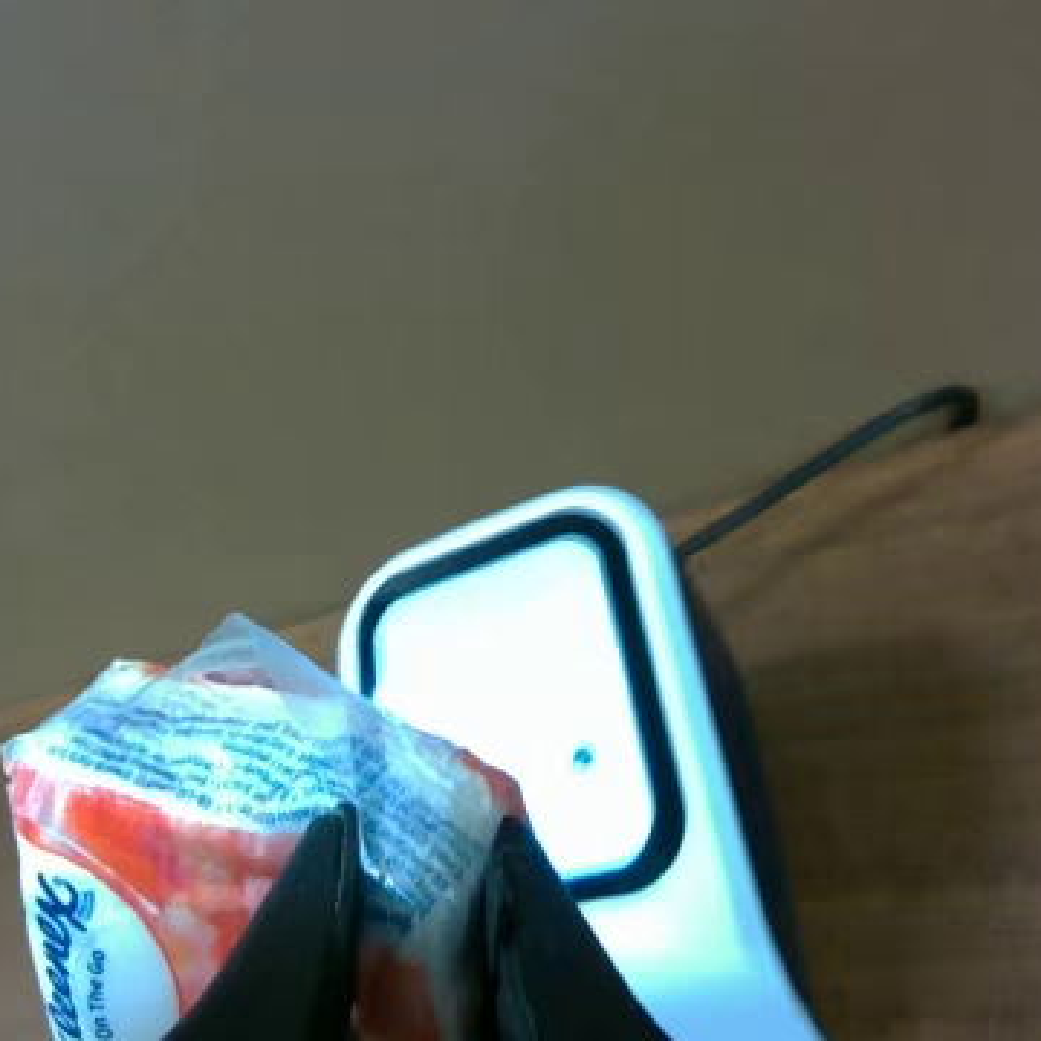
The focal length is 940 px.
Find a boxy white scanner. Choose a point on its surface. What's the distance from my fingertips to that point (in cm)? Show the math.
Where the fingertips would meet: at (423, 861), depth ≈ 9.5 cm
Boxy white scanner: at (533, 646), depth ≈ 21.5 cm
Forward = object depth - fingertip depth = 21.5 - 9.5 = 12.0 cm
Right of the fingertips ≈ 2.5 cm
Down from the fingertips ≈ -0.5 cm
Straight-line distance = √(forward² + right² + down²) = √(12.0² + 2.5² + (-0.5)²) = 12.3 cm
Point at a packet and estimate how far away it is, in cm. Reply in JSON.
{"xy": [180, 776], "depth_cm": 10.7}
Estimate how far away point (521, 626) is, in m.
0.219
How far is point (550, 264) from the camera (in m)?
0.282
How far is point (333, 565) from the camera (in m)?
0.402
